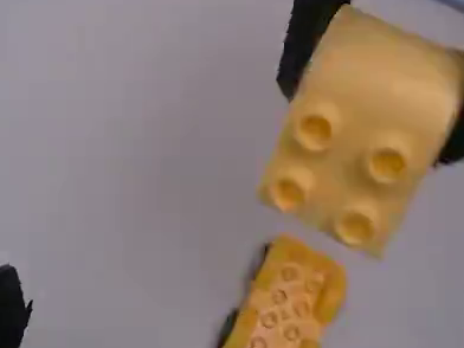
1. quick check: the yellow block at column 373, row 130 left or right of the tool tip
Right
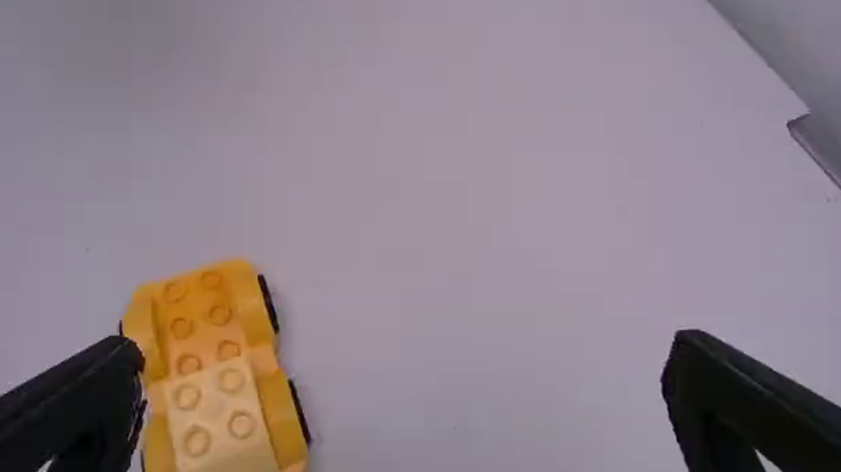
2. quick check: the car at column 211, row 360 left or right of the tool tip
Left
